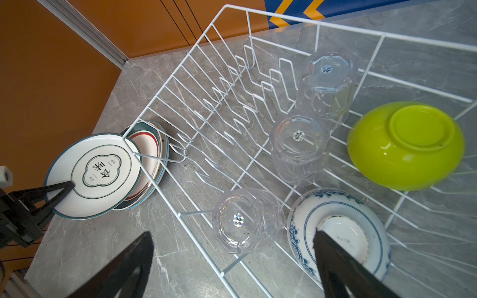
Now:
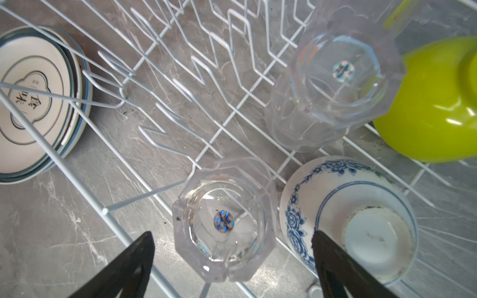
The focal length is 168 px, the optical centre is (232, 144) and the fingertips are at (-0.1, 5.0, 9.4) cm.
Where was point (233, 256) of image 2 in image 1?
[243, 240]
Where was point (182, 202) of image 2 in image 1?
[217, 207]
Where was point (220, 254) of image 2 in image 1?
[237, 238]
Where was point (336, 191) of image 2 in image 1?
[316, 208]
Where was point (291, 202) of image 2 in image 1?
[291, 220]
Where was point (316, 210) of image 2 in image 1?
[304, 222]
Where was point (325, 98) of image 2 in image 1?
[289, 150]
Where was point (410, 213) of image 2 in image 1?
[373, 224]
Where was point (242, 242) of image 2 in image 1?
[249, 231]
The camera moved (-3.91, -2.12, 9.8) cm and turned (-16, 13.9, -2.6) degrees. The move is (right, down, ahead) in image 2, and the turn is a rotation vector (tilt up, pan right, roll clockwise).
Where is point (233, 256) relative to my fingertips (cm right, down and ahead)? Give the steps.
Same point in image 1: (243, 240)
Lens distortion: small
Without the rotation = (243, 240) rotated by (16, -13.9, 2.6) degrees = (200, 185)
Disparity in y = 185 - 256 = -71 px
Pixels from centre = 185 - 144 = 41 px
Depth = (focal length · move down - pixels from centre · move ahead) / disparity = (168 · (-2.12) - 41 · 9.8) / (-71) = (-356.16 - 401.8) / (-71) = -757.96 / (-71) = 10.7 cm
Right of the camera ≈ 0.0 cm
Down from the camera ≈ 6.7 cm
Offset = (right, down, depth) - fingertips = (0.0, 6.7, 10.7) - (-0.1, 5.0, 9.4) = (0.1, 1.7, 1.3) cm
Between the fingers? no
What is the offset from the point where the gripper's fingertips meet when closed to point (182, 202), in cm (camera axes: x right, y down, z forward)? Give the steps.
Same point in image 1: (217, 207)
Lens distortion: small
Without the rotation = (217, 207) rotated by (16, -13.9, 2.6) degrees = (174, 157)
Disparity in y = 157 - 202 = -45 px
Pixels from centre = 157 - 144 = 13 px
Depth = (focal length · move down - pixels from centre · move ahead) / disparity = (168 · (-2.12) - 13 · 9.8) / (-45) = (-356.16 - 127.4) / (-45) = -483.56 / (-45) = 10.7 cm
Right of the camera ≈ -3.2 cm
Down from the camera ≈ 3.5 cm
Offset = (right, down, depth) - fingertips = (-3.2, 3.5, 10.7) - (-0.1, 5.0, 9.4) = (-3.1, -1.5, 1.3) cm
Between the fingers? no
